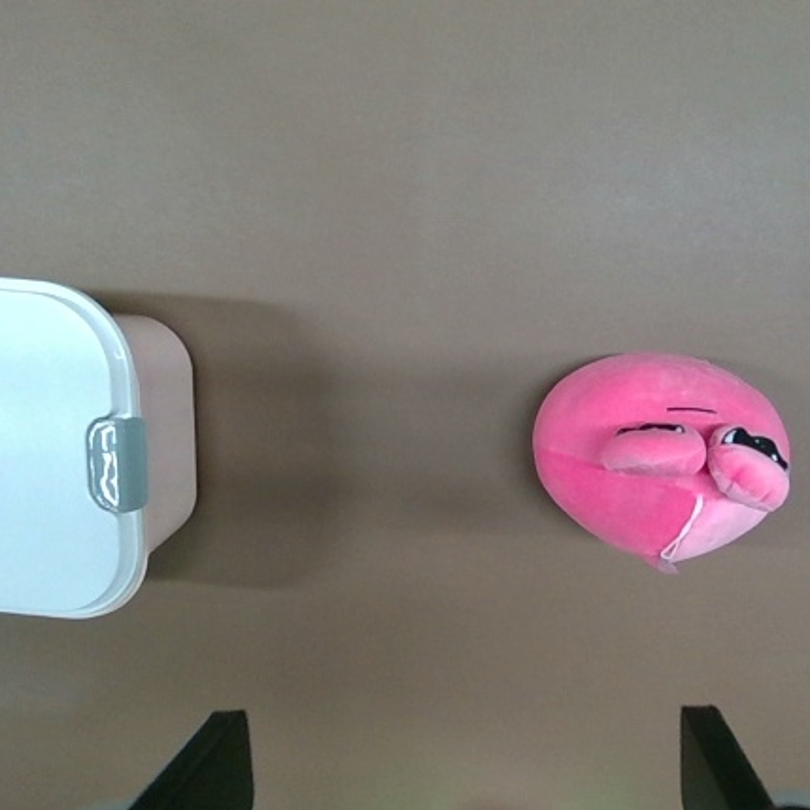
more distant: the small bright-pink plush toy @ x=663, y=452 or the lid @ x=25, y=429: the lid
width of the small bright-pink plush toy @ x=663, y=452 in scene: 16.9 centimeters
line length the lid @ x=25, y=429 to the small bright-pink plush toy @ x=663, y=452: 42.3 centimeters
